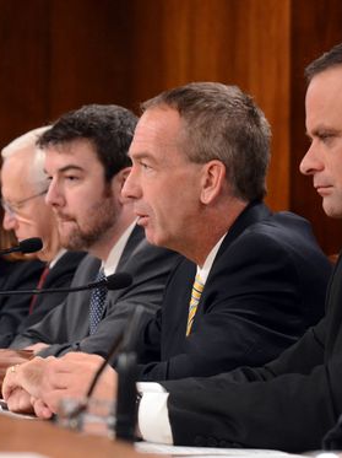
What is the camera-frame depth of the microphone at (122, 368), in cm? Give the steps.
Opposite edges: (138, 306), (128, 443)
Real span parallel to the image plane ≈ 20.6 cm
Span in the image = √((138 − 128)² + (443 − 306)²) = 137 px
Focal length ≈ 1220 px
Depth = focal length × real span / span in the image = 1220 × 20.6 / 137 = 183.4 cm
